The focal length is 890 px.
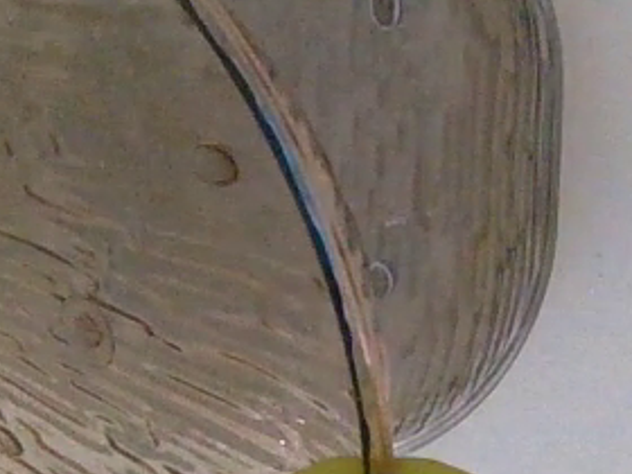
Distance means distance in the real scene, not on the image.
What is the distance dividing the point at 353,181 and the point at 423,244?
0.02 metres

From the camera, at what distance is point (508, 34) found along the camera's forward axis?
0.628 feet

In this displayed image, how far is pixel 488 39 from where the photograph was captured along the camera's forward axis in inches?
7.45

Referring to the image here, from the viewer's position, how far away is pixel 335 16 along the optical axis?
0.614ft

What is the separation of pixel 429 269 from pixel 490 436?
0.184 ft

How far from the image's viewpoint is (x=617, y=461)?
0.22 metres

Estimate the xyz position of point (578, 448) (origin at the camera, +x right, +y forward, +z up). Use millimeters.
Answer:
(66, 220, -53)

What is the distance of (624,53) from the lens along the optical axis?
19.9cm

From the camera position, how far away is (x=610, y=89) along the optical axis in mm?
202

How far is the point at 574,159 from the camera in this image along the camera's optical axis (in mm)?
207

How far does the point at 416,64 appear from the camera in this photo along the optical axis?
188mm

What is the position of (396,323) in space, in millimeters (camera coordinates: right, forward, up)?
(18, 195, -19)

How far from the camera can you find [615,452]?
218 millimetres

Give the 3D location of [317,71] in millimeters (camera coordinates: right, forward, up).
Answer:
(0, 188, 36)
